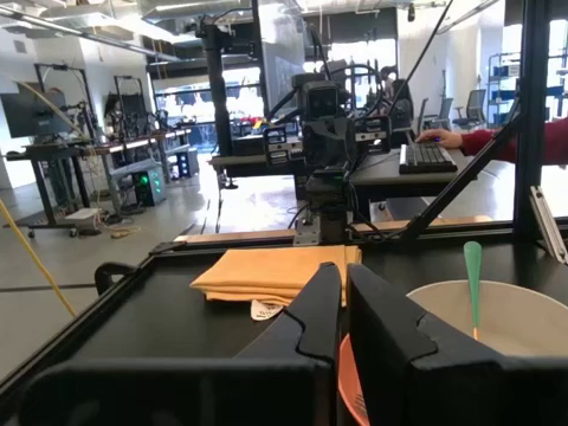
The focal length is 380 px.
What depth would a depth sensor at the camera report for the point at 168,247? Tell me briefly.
About 0.82 meters.

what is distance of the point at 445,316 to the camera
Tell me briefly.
Depth: 0.42 meters.

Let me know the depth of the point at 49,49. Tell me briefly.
Roughly 4.73 meters.

